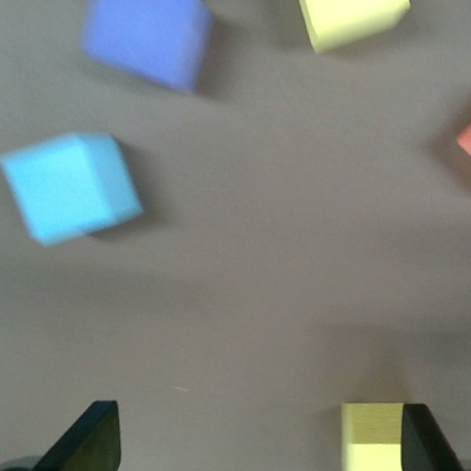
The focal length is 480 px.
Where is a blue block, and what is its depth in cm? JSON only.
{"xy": [70, 181], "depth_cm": 33.0}
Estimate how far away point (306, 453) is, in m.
0.44
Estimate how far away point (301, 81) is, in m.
0.37
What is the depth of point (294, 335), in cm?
41.8
